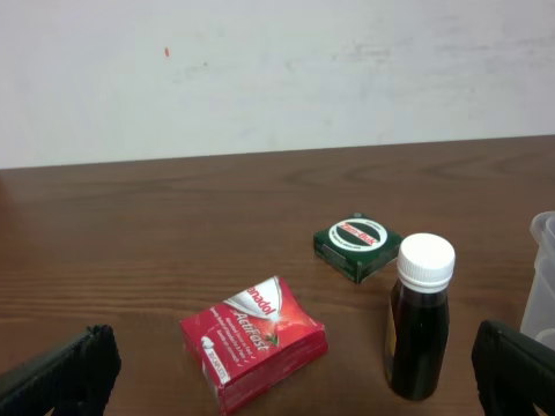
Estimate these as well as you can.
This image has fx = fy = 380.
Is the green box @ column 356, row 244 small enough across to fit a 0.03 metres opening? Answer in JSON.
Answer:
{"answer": false}
